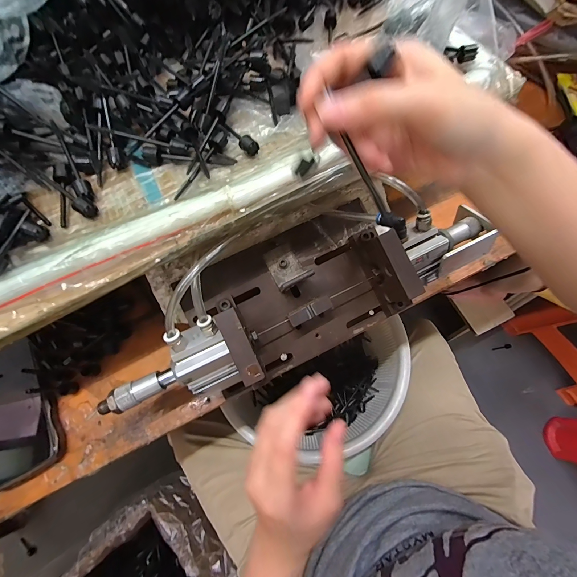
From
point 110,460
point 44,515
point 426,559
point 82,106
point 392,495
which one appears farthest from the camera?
point 44,515

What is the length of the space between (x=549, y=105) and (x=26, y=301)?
2.544 ft

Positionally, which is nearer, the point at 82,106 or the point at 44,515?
the point at 82,106

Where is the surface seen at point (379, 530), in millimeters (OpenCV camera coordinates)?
(102, 271, 328)

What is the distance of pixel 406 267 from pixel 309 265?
110mm

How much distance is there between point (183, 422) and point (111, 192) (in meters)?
0.256

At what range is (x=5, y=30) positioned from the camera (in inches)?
9.72

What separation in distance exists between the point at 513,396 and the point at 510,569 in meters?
1.048

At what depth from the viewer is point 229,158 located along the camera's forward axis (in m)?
0.284

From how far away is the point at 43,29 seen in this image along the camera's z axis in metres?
0.303

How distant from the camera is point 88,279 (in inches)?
9.54

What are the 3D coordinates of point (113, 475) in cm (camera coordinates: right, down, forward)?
(-64.3, 68.8, 107.5)

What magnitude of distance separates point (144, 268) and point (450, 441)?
1.579 ft

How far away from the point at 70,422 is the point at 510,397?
1252mm

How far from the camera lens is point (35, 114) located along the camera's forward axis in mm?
288

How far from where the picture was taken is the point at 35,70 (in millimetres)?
304

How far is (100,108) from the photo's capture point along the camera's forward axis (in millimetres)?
277

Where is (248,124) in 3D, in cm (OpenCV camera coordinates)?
(-4.1, -16.7, 29.8)

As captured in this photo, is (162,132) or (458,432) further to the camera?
(458,432)

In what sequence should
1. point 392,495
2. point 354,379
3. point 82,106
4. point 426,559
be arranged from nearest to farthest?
1. point 426,559
2. point 82,106
3. point 392,495
4. point 354,379

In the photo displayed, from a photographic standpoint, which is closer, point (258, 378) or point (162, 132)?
point (258, 378)

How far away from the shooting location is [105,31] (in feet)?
1.051

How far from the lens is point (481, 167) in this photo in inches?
7.42
